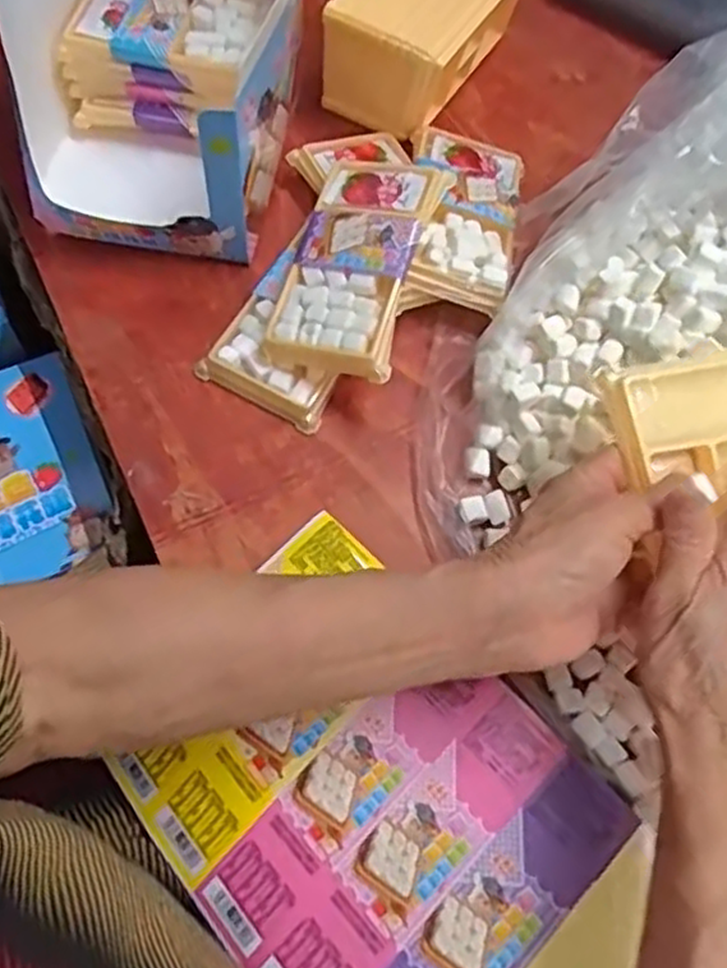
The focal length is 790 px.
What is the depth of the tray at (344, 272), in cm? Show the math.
Endpoints: (386, 164), (321, 374)
Physical size ≈ 12.6 cm
Size in the image = √((386 − 321)² + (374 − 164)²) = 220 px
Depth = focal length × physical size / size in the image = 790 × 12.6 / 220 = 45.2 cm
